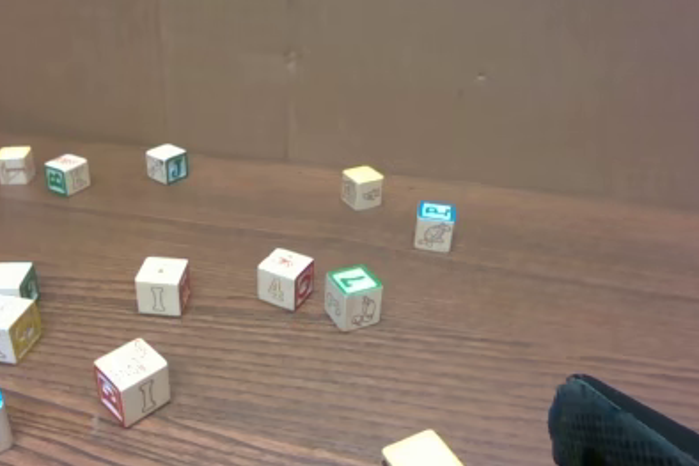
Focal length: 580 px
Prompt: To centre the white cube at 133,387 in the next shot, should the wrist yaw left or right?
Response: left

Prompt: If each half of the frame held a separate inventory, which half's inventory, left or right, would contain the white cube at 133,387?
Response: left

